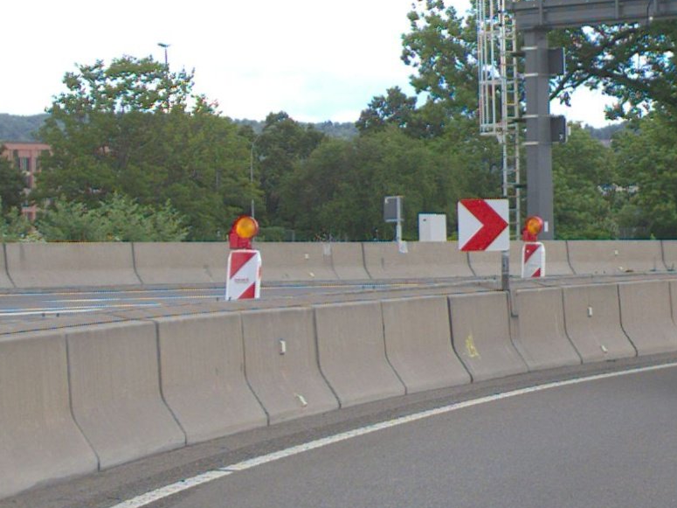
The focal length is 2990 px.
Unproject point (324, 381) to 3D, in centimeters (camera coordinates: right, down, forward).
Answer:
(-10, 96, 2269)

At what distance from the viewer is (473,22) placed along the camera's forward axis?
77.2m

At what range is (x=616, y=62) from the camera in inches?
3054

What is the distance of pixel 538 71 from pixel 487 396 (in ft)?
176

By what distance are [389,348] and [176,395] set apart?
5.58 meters

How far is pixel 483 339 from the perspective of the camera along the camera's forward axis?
89.8 ft

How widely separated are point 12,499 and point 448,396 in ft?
33.2

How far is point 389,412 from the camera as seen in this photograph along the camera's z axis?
23.4m

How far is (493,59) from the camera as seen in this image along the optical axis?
259ft

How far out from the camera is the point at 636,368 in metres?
30.1

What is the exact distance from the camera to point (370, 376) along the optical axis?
78.2ft

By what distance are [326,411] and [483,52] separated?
56.3m

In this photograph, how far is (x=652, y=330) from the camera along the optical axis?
32.9 meters

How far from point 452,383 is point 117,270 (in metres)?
25.3

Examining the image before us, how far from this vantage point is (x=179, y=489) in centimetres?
1671

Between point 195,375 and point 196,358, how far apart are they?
7.3 inches

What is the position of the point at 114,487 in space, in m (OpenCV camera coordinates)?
(-1.24, 1.29, 16.69)

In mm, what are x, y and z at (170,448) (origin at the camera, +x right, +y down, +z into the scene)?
(-1037, 1197, 18554)
